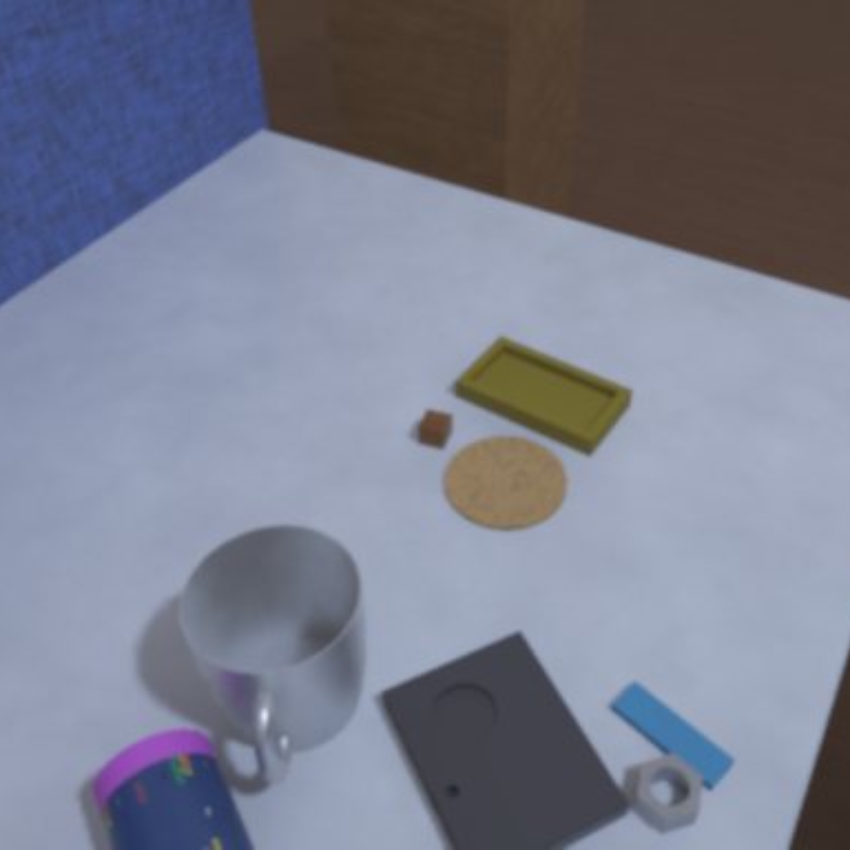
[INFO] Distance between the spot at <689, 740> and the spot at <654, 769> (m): 0.034 m
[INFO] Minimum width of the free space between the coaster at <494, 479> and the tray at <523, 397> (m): 0.012 m
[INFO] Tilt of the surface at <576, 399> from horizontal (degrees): 0°
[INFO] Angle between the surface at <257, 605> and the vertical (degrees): 6°
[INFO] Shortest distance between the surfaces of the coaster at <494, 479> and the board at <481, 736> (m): 0.086 m
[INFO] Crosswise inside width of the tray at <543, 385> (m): 0.048 m
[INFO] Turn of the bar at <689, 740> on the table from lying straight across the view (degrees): 47°
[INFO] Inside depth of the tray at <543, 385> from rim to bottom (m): 0.008 m
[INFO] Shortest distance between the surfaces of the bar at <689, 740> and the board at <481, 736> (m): 0.025 m
